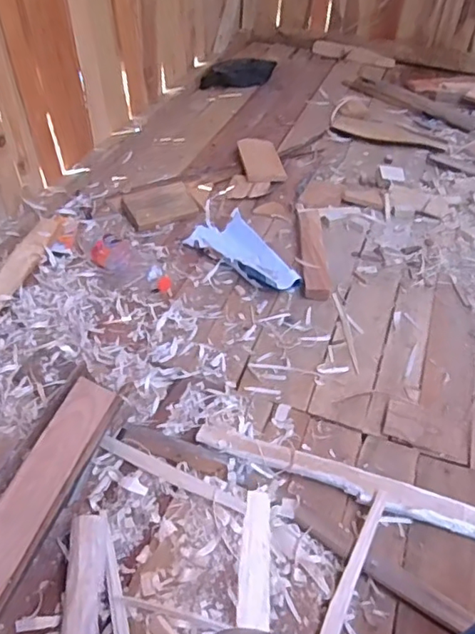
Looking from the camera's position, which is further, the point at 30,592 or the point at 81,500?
the point at 81,500

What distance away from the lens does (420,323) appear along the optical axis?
105.4 centimetres

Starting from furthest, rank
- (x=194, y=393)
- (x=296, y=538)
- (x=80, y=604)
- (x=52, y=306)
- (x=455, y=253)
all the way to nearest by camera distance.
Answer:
(x=455, y=253) → (x=52, y=306) → (x=194, y=393) → (x=296, y=538) → (x=80, y=604)

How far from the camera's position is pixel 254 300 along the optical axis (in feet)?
3.50

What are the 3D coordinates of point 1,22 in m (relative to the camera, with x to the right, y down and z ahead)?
(-0.427, -0.530, 1.024)

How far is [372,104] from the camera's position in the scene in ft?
5.73

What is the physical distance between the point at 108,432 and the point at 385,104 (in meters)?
1.40

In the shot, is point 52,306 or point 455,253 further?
point 455,253

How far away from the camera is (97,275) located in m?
1.08

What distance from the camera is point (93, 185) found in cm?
131.2

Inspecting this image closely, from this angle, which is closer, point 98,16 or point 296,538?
point 296,538

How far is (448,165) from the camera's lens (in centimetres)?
148.2

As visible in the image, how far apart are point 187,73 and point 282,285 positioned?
104.3 centimetres

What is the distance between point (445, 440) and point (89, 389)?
0.55 meters

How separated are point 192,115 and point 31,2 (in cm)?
62.8

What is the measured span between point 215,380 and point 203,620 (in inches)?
14.59

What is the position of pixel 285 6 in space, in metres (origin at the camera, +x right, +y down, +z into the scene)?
(0.182, -1.172, 2.147)

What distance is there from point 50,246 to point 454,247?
0.85 meters

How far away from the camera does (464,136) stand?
163.8 centimetres

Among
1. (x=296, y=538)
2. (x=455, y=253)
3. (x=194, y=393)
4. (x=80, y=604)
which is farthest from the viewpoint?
(x=455, y=253)

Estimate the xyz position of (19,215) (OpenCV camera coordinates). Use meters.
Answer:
(-0.451, -0.208, 1.161)

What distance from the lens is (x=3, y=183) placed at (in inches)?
44.47

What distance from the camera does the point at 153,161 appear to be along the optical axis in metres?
1.43
